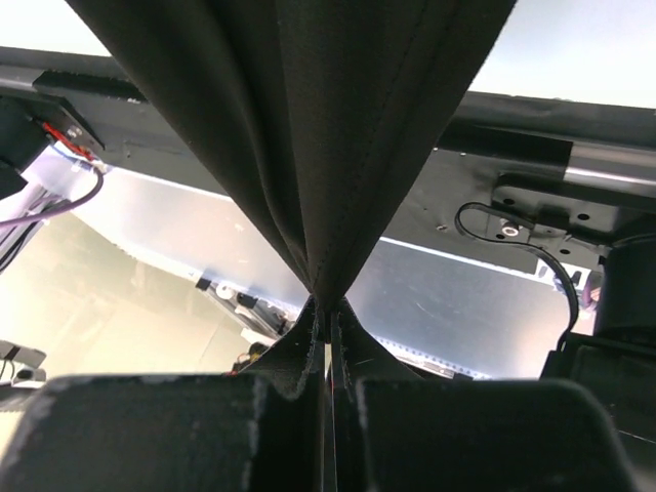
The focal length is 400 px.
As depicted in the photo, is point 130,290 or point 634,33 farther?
point 130,290

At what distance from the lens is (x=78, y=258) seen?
4.969ft

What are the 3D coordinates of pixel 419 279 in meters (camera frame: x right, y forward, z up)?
(0.091, 0.418, -0.031)

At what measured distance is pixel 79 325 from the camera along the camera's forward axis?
1.519 meters

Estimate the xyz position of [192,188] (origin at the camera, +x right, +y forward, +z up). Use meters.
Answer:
(-0.162, 0.462, 0.070)

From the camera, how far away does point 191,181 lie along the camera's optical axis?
0.443m

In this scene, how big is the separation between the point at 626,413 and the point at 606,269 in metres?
0.091

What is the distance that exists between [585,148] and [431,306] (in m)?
0.285

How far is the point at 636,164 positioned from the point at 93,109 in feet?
1.462

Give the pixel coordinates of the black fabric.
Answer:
(308,123)

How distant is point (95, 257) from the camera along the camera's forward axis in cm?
155.4

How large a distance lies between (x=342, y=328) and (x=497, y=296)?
317mm

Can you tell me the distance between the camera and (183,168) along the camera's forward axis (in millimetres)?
421

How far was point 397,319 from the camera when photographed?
0.558 metres

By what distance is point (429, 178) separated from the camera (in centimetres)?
26.8

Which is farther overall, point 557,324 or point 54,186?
point 54,186

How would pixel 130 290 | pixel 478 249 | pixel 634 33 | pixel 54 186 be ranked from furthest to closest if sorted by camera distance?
pixel 130 290 → pixel 54 186 → pixel 478 249 → pixel 634 33

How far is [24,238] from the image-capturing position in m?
0.769
